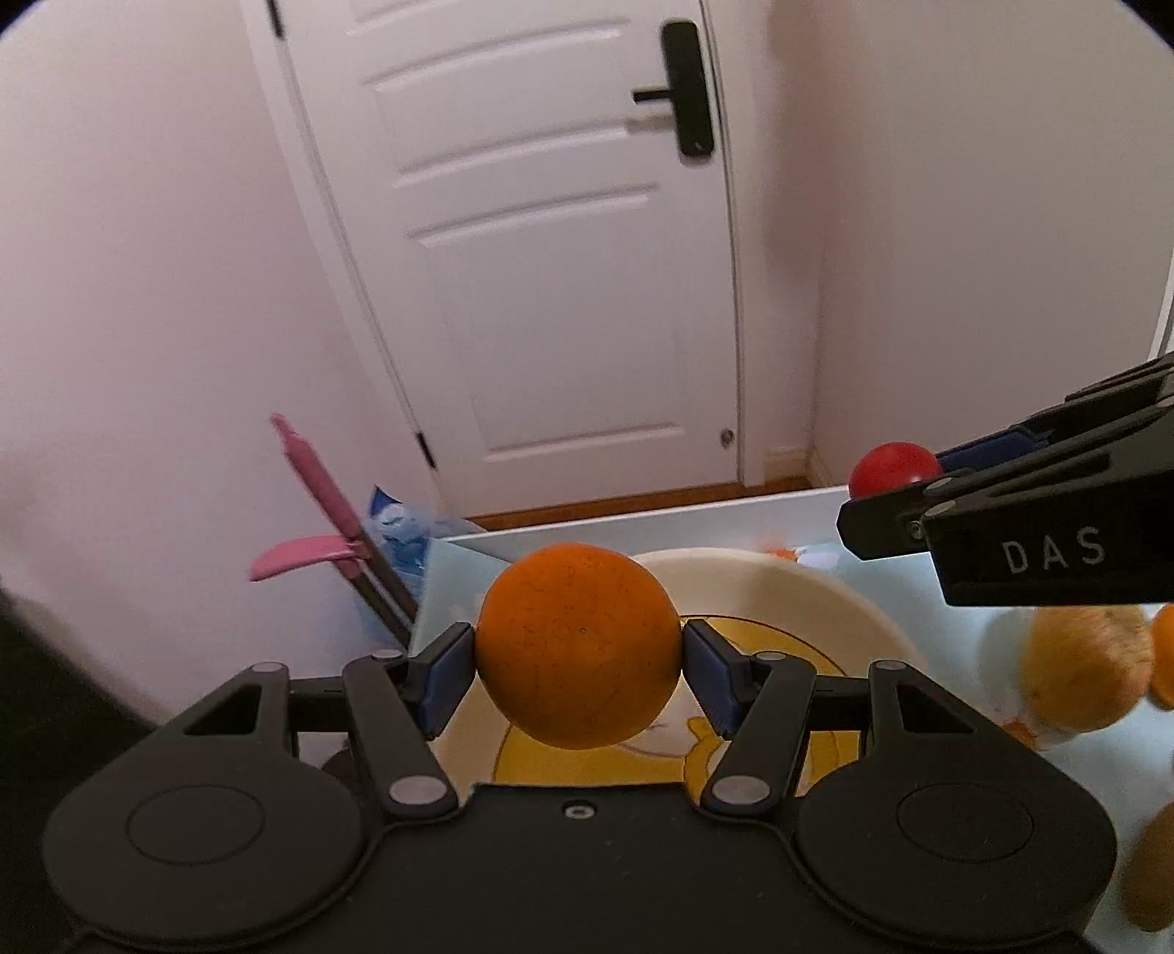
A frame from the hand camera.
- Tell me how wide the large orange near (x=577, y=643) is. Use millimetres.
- roughly 53mm
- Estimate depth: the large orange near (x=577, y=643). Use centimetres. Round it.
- I'd say 13cm.
